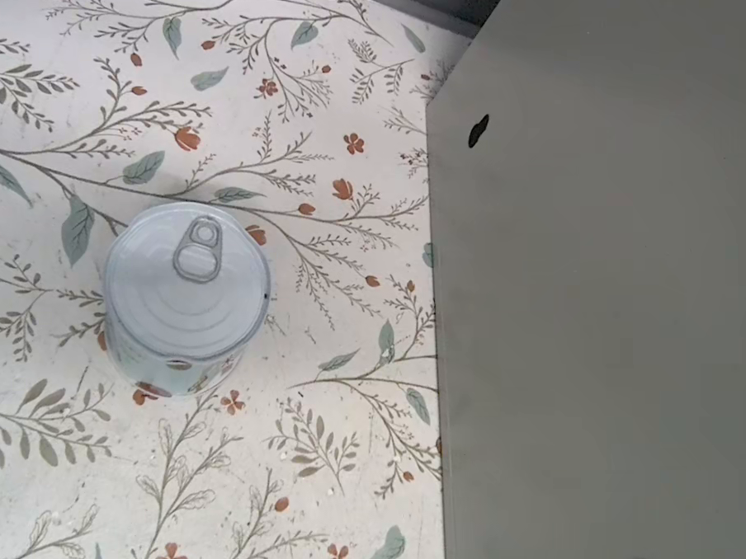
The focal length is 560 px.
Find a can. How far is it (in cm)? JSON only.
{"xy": [186, 284], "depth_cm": 25.3}
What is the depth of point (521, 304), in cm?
28.2
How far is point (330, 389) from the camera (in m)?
0.322
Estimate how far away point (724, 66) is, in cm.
19.4
